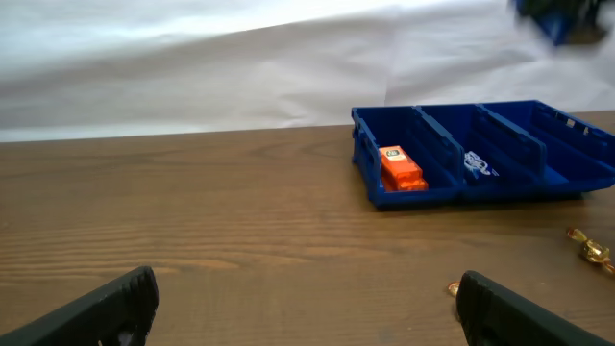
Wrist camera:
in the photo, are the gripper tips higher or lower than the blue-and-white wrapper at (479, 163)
lower

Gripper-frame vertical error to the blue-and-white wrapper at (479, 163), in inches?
down 4.2 in

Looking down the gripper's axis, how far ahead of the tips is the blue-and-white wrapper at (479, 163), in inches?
13.2 in

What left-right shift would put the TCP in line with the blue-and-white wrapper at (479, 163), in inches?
right 8.9 in

